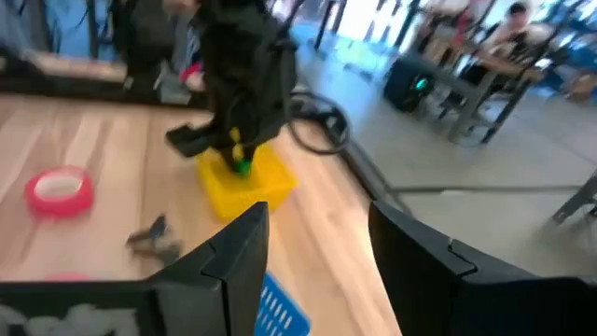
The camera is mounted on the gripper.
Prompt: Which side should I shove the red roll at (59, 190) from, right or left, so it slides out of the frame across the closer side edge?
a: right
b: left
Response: a: right

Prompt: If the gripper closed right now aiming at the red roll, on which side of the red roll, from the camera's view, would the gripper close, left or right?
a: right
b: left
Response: a: right

